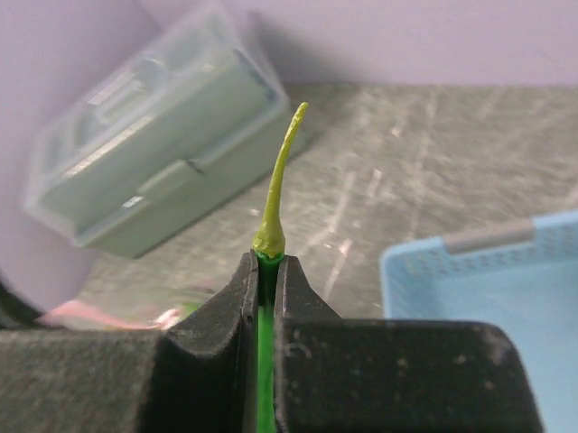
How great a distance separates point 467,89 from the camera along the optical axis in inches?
21.88

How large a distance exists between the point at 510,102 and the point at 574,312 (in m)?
0.28

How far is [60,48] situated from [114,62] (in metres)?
0.10

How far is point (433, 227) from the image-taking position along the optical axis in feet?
1.59

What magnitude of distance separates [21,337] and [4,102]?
778 mm

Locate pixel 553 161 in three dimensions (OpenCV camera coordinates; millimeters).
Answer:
(308, -64, 452)

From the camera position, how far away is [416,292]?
45.6 centimetres

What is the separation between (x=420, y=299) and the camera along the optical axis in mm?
451

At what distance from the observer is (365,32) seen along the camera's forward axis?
22.41 inches

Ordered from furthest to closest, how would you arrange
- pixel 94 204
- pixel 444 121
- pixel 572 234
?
pixel 94 204 > pixel 444 121 > pixel 572 234

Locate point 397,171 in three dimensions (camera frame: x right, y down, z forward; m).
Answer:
(0.152, -0.062, 0.547)

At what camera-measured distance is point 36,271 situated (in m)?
0.73

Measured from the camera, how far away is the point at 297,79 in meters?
0.74

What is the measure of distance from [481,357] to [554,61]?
572mm

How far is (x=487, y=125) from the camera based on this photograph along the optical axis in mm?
514

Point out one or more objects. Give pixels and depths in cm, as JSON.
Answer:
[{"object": "table", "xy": [461, 153], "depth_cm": 51.4}, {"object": "green vegetable", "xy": [269, 236], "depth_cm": 13.3}]

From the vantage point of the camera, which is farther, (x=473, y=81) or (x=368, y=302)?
(x=473, y=81)

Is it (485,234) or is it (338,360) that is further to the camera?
(485,234)
